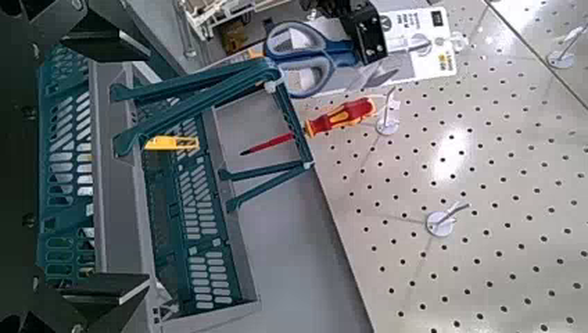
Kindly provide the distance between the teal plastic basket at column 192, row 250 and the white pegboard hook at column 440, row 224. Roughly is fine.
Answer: 330 mm.
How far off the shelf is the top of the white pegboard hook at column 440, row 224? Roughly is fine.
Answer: 45 mm.
